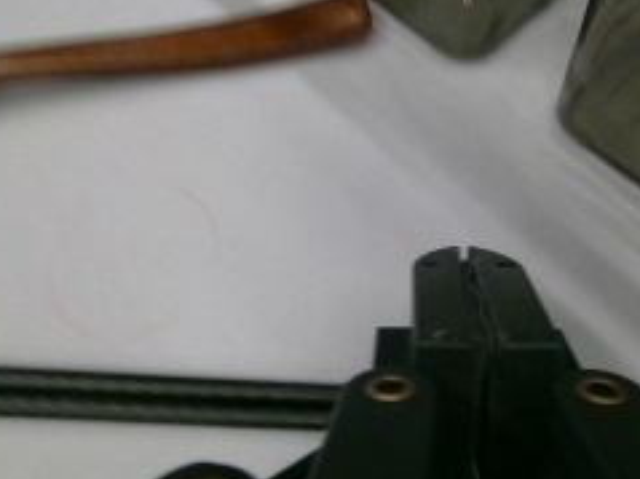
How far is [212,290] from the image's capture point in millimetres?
134

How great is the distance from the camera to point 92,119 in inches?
6.29

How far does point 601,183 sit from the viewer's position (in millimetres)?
129

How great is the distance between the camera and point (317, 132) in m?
0.15

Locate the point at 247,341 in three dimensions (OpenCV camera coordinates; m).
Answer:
(-0.015, 0.022, 0.127)

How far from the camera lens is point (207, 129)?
15.3cm

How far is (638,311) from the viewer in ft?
0.38

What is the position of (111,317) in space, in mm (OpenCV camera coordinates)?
(-45, 17, 135)

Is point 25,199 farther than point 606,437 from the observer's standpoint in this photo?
Yes

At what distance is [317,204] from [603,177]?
0.222 feet

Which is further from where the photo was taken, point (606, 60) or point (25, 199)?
point (25, 199)

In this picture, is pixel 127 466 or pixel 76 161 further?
pixel 76 161

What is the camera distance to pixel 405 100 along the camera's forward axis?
0.15m

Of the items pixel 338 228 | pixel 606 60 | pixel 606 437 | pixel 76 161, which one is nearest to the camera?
pixel 606 437

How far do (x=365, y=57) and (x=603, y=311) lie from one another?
0.09 meters

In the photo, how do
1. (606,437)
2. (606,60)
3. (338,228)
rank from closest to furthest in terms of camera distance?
(606,437), (606,60), (338,228)

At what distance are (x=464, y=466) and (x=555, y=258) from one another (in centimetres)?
6.6

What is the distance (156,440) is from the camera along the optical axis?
0.400ft

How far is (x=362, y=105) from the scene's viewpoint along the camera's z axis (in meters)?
0.15

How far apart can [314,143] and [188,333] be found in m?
0.05

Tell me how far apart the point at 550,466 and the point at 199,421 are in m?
0.08

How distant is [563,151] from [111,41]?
0.12 metres

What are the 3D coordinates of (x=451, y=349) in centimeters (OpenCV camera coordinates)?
(1.7, 1.4, 7.1)
